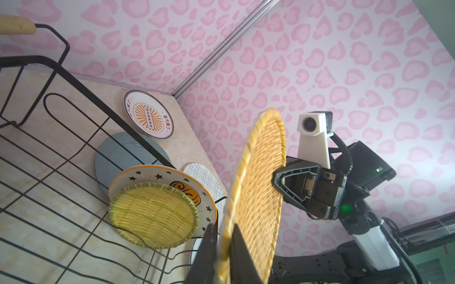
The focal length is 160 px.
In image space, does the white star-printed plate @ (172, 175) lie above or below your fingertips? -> Above.
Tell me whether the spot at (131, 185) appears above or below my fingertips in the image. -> Above.
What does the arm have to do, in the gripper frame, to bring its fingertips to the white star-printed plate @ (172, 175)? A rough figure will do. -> Left: 9 cm, down: 9 cm and forward: 17 cm.
